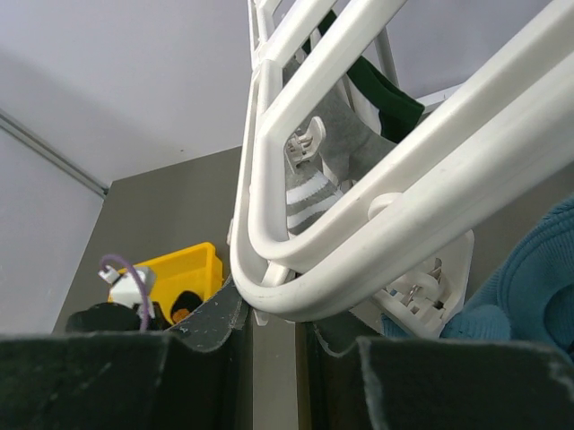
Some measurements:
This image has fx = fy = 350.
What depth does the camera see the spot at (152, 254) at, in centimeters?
I'd estimate 81.6 cm.

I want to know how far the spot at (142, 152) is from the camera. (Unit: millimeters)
Approximately 939 mm.

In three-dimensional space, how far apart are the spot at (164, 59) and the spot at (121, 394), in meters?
Looks like 0.770 m.

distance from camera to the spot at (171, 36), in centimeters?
The depth is 65.2 cm.

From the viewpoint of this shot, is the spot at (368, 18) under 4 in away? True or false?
False

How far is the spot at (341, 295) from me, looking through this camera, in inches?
Looks like 3.3 in.

